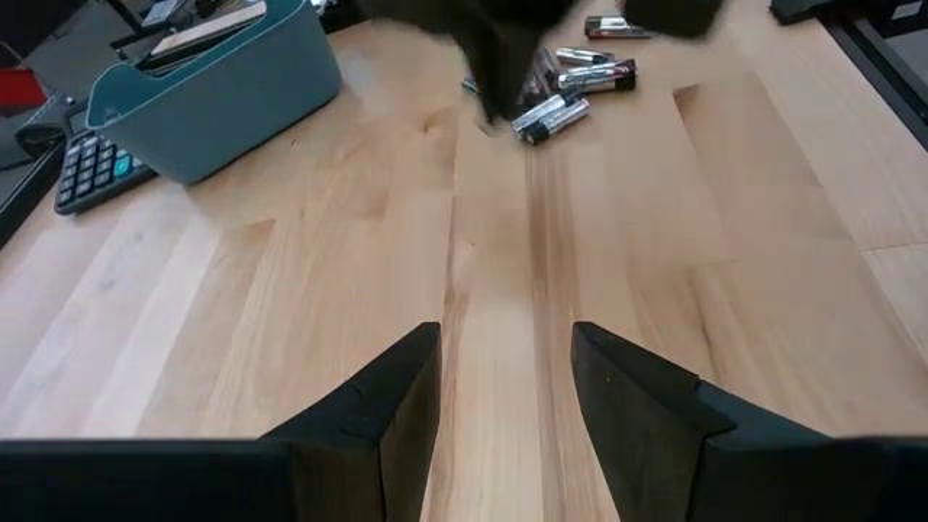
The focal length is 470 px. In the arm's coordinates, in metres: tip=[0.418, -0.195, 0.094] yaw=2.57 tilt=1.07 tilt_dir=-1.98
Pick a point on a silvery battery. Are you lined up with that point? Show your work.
Silvery battery: pixel (572, 55)
Spot straight below the gripper: (568, 473)
Error right in the image: about 0.042 m
Error up in the image: about 0.277 m
Image right, in the arm's axes = (cos(yaw), sin(yaw)) = (cos(2.57), sin(2.57)) = (-0.841, 0.541)
Image up, in the arm's axes = (-sin(yaw), cos(yaw)) = (-0.541, -0.841)
Move = error right * image right + error up * image up = 0.042 * (-0.841, 0.541) + 0.277 * (-0.541, -0.841) = (-0.185, -0.210) m
New position = tip + move = (0.418, -0.195) + (-0.185, -0.210) = (0.233, -0.405) m
Length of the move = sqrt((-0.185)^2 + (-0.210)^2) = 0.280 m
Lined up (within 0.02 m)? 0.280 >= 0.02, so no
